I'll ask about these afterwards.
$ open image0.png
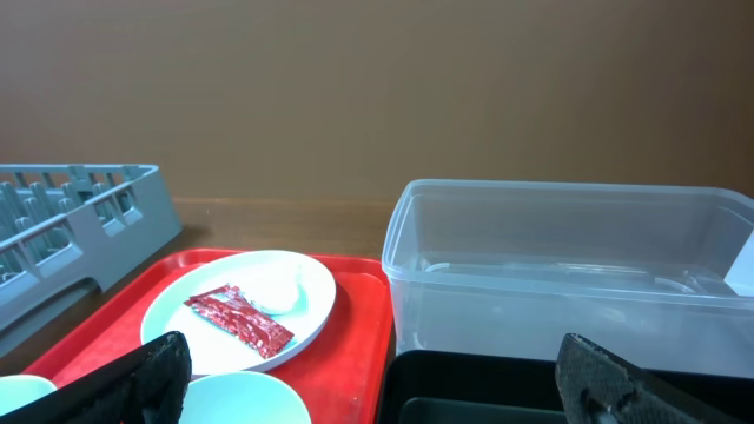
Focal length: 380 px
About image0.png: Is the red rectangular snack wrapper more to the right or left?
left
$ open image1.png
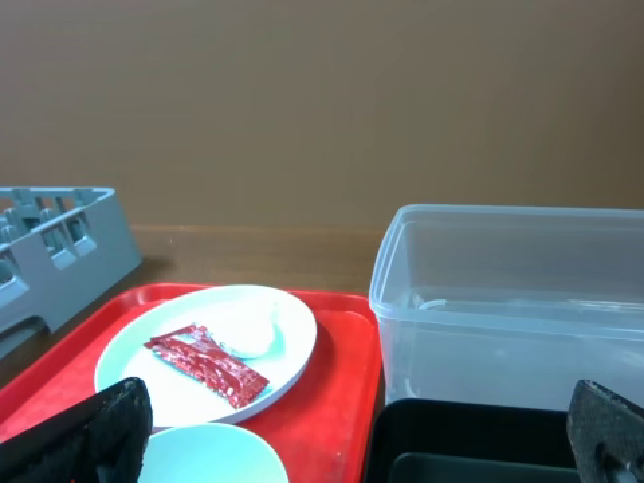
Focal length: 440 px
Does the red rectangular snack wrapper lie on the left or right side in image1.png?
left
